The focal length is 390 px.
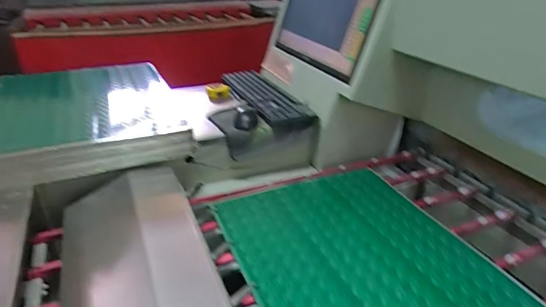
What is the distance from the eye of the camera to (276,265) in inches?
26.45

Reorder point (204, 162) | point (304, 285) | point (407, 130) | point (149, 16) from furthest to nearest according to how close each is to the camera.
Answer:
1. point (149, 16)
2. point (407, 130)
3. point (204, 162)
4. point (304, 285)

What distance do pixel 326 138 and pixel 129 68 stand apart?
647mm

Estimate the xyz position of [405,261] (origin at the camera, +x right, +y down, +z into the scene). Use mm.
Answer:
(227, 185, 670)

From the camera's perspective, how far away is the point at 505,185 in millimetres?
872

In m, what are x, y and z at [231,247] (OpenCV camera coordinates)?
(-0.068, 0.153, 0.640)

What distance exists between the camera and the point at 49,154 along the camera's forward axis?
0.712 m

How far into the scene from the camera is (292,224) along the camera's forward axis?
74.8cm

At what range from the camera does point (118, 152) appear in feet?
2.523

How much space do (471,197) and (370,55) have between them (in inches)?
15.92

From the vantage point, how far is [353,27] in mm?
976

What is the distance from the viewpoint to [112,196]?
763mm

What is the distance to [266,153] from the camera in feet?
3.210

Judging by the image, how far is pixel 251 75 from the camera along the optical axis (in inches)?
49.84

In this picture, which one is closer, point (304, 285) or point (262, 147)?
point (304, 285)

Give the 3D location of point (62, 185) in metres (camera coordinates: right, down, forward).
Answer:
(-0.408, 0.062, 0.760)

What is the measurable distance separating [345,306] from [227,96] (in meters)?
0.750

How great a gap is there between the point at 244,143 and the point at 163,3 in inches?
62.34

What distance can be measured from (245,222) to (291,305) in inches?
8.32

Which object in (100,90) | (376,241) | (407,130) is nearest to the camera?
(376,241)

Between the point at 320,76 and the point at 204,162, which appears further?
the point at 320,76

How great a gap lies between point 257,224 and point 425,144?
558 millimetres

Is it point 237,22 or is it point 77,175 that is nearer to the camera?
point 77,175
